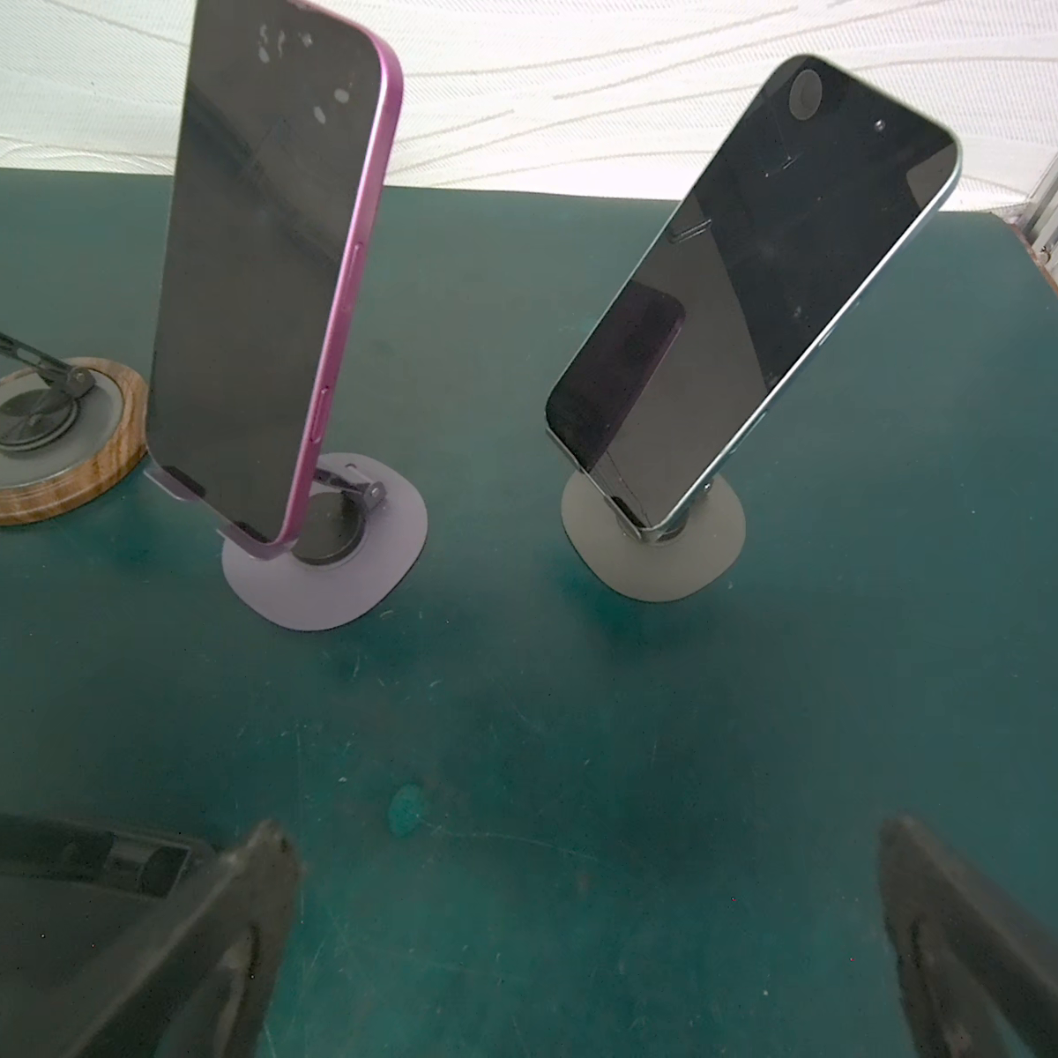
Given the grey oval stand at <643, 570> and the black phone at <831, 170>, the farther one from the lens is the grey oval stand.
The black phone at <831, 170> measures 68 millimeters across.
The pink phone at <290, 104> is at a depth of 158 millimeters.
